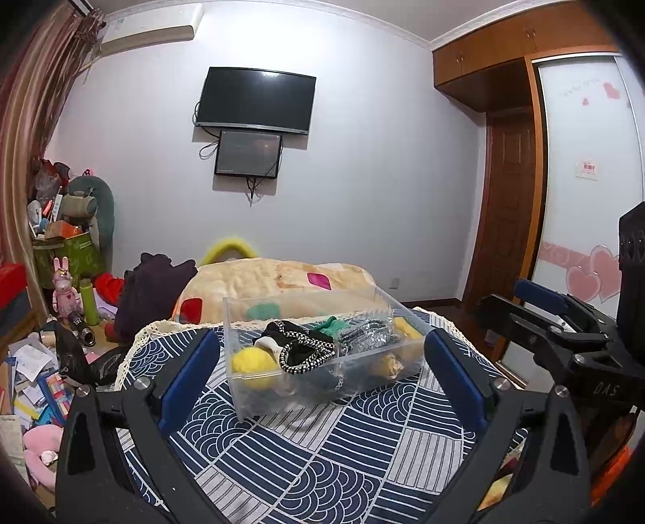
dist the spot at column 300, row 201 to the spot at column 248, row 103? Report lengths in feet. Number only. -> 2.5
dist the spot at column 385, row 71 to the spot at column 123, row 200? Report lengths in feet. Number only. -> 7.0
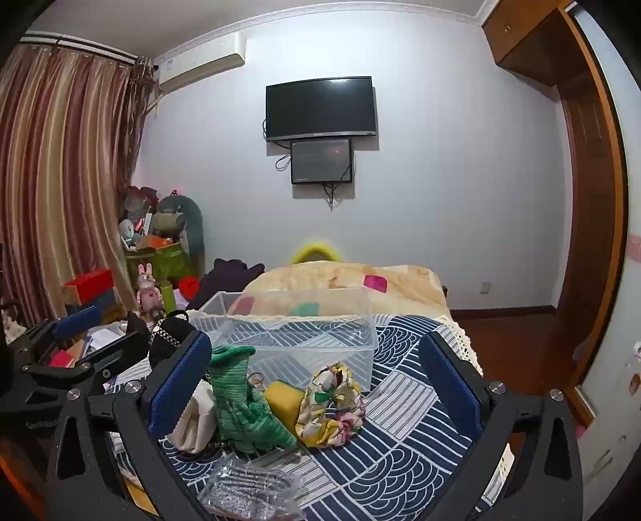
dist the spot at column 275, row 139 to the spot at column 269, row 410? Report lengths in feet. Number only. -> 5.4
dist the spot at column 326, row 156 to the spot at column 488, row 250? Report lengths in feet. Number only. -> 4.3
